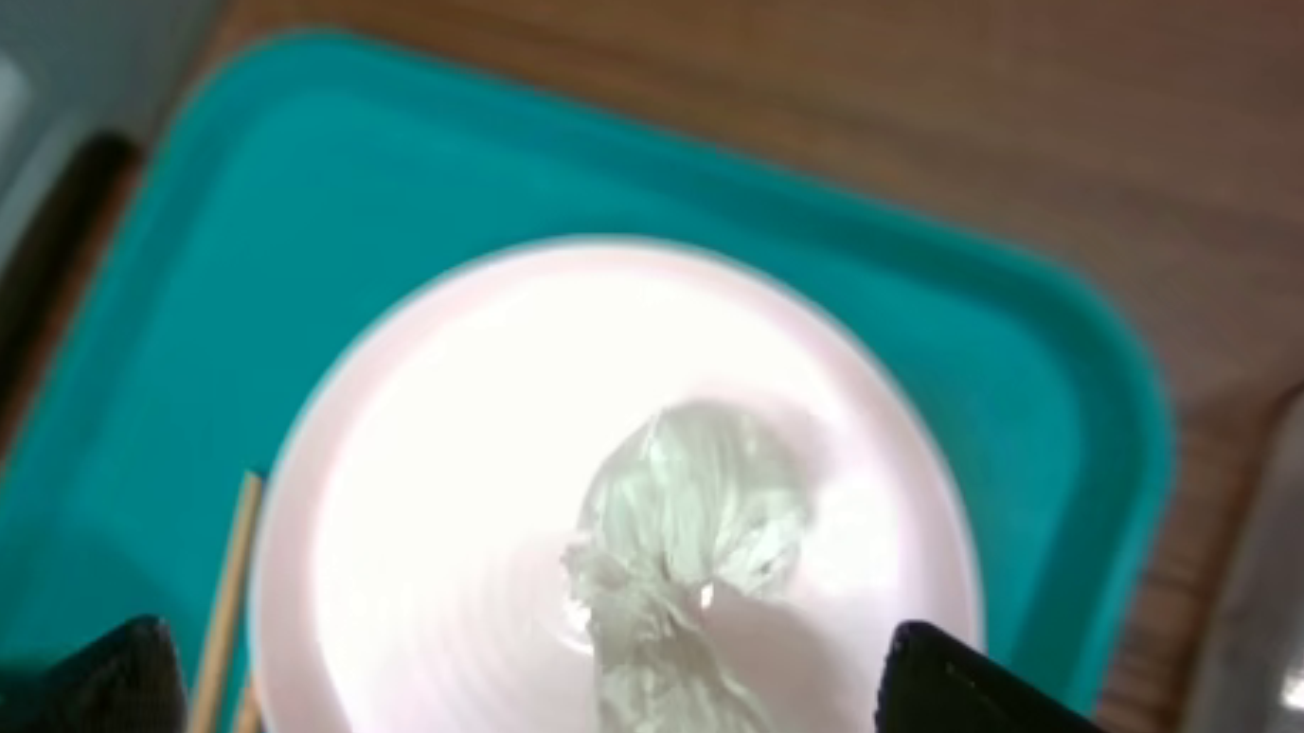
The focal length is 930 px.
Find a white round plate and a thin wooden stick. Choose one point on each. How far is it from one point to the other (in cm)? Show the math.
White round plate: pixel (416, 623), depth ≈ 25.6 cm
Thin wooden stick: pixel (223, 632), depth ≈ 27.5 cm
Gap in the image plane ≈ 6.1 cm
Depth gap = 27.5 - 25.6 = 1.9 cm
Distance = √(gap in the image plane² + depth gap²) = √(6.1² + 1.9²) = 6.4 cm
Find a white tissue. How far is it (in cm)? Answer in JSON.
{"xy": [694, 501], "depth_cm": 24.4}
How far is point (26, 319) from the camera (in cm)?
31.0
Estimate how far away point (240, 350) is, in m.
0.298
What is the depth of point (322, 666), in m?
0.256
